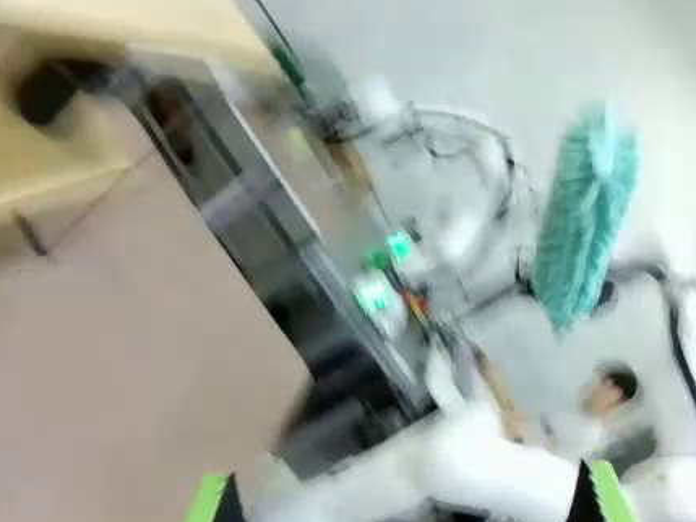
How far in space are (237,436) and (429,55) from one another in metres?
2.912

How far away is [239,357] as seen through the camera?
952mm

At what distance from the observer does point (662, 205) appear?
310.7 centimetres

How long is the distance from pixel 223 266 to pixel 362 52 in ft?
8.327

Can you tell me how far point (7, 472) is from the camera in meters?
0.442

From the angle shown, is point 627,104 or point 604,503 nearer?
point 604,503

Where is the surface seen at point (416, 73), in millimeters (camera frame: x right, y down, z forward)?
(379, -1099, 3288)

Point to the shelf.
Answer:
(59, 0)

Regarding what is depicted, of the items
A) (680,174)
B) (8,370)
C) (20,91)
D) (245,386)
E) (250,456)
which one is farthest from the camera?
(680,174)

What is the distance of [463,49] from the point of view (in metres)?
3.216

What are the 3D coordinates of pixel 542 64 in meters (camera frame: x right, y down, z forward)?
(1.097, -1.169, 3.148)

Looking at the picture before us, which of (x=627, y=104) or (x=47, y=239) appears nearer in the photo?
(x=47, y=239)

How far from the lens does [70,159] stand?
50.0 centimetres

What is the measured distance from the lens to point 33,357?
55.5 centimetres

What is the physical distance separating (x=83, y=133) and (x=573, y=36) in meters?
3.199

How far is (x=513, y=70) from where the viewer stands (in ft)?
10.457

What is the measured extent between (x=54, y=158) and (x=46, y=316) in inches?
8.62

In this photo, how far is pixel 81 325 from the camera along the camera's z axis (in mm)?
657
